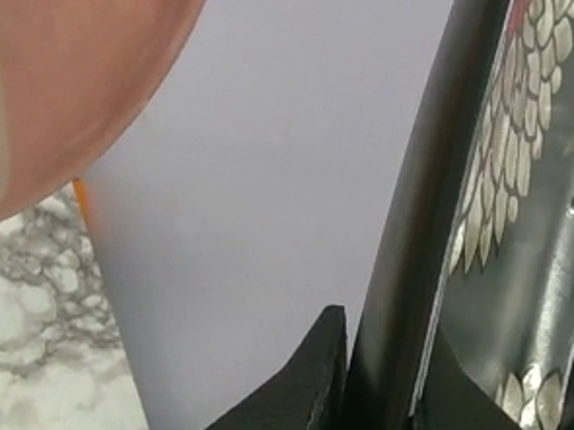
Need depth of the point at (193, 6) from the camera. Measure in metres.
approximately 0.166 m

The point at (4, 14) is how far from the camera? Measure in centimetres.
approximately 18.3 cm

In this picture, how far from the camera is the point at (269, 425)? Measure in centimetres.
approximately 9.0 cm

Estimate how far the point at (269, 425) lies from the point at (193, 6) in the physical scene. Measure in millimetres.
approximately 104 mm

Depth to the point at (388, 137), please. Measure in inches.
approximately 25.0 in

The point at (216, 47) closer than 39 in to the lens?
yes

